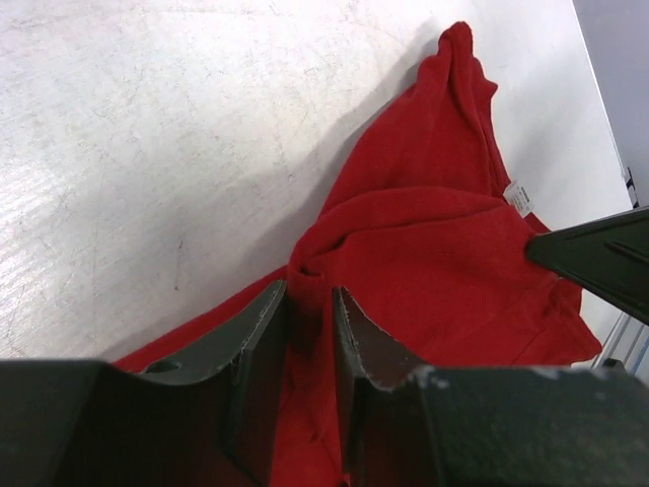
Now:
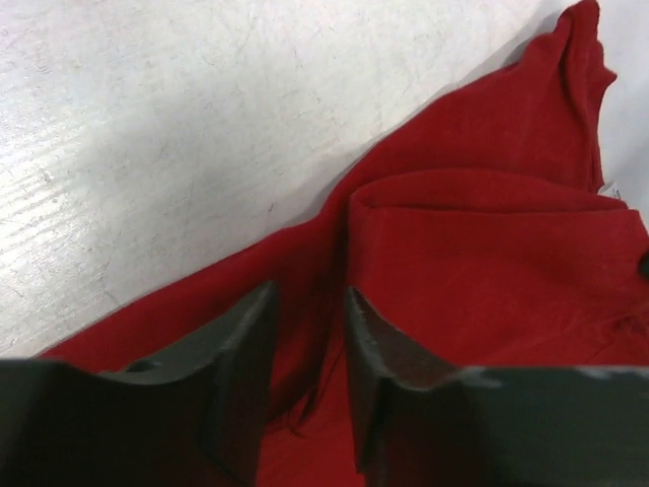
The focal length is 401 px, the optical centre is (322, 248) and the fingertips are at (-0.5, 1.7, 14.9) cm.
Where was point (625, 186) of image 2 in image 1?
[528, 181]
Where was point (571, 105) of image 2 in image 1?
[463, 116]
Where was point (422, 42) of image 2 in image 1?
[313, 74]
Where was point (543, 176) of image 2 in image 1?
[446, 182]
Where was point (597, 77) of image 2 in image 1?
[482, 89]
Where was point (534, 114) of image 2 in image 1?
[430, 129]
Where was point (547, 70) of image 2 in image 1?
[440, 90]
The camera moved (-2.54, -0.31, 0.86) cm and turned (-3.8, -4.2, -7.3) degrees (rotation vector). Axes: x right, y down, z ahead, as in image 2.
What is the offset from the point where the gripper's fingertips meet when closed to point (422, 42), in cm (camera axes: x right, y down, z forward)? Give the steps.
Same point in image 1: (313, 74)
Lens distortion: small
With the camera's turn undone = (313, 74) rotated by (3.8, 4.2, 7.3) degrees = (367, 43)
Parallax in x = 367 − 422 = -55 px
Pixels from centre = 367 − 322 = 45 px
Depth = (focal length × move right − pixels from centre × move ahead) ÷ parallax = (401 × (-2.54) − 45 × 0.86) ÷ (-55) = (-1018.54 − 38.7) ÷ (-55) = -1057.24 ÷ (-55) = 19.2 cm
Right of the camera = (x − centre x) × depth ÷ focal length = (422 − 322) × 19.2 ÷ 401 = 4.8 cm
Down from the camera = (y − centre y) × depth ÷ focal length = (42 − 248) × 19.2 ÷ 401 = -9.9 cm
Offset = (right, down, depth) − fingertips = (4.8, -9.9, 19.2) − (-0.5, 1.7, 14.9) = (5.3, -11.6, 4.3) cm
Between the fingers? no
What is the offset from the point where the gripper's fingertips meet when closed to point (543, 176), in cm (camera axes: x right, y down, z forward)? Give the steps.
Same point in image 1: (446, 182)
Lens distortion: small
With the camera's turn undone = (446, 182) rotated by (3.8, 4.2, 7.3) degrees = (490, 171)
Parallax in x = 490 − 543 = -53 px
Pixels from centre = 490 − 322 = 168 px
Depth = (focal length × move right − pixels from centre × move ahead) ÷ parallax = (401 × (-2.54) − 168 × 0.86) ÷ (-53) = (-1018.54 − 144.48) ÷ (-53) = -1163.02 ÷ (-53) = 21.9 cm
Right of the camera = (x − centre x) × depth ÷ focal length = (543 − 322) × 21.9 ÷ 401 = 12.1 cm
Down from the camera = (y − centre y) × depth ÷ focal length = (176 − 248) × 21.9 ÷ 401 = -3.9 cm
Offset = (right, down, depth) − fingertips = (12.1, -3.9, 21.9) − (-0.5, 1.7, 14.9) = (12.6, -5.6, 7.0) cm
Between the fingers? no
